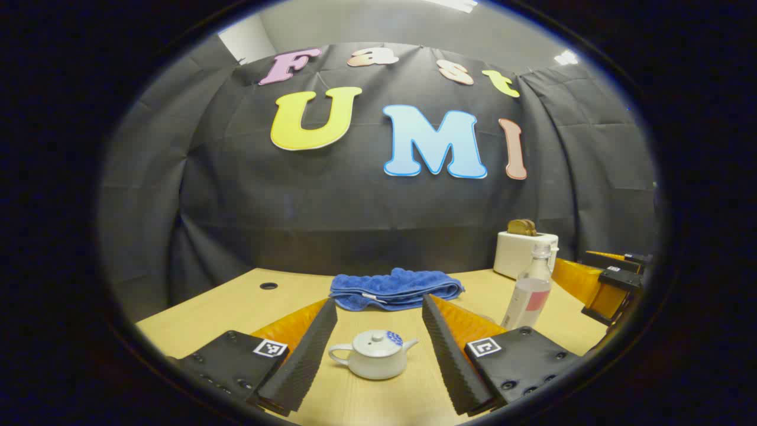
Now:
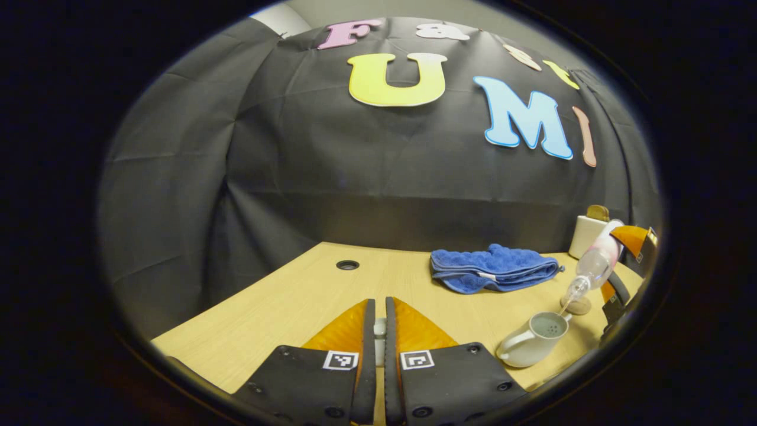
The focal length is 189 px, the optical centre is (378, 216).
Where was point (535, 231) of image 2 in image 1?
[445, 252]
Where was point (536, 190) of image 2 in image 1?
[442, 214]
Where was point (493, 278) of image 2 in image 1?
[375, 298]
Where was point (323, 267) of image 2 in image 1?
[248, 287]
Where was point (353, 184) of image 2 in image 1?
[272, 219]
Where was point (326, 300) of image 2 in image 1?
[244, 311]
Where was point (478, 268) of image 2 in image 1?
[362, 290]
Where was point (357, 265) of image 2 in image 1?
[276, 286]
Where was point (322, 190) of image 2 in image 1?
[250, 224]
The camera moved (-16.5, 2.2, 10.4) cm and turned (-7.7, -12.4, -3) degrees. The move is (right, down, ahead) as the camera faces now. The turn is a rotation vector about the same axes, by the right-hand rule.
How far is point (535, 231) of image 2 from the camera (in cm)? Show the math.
Match in image 1: (445, 252)
Lens distortion: too large to triangulate
Depth by eye ≈ 47.9 cm
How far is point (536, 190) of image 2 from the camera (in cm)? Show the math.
Match in image 1: (442, 214)
Lens distortion: too large to triangulate
Depth by eye ≈ 45.6 cm
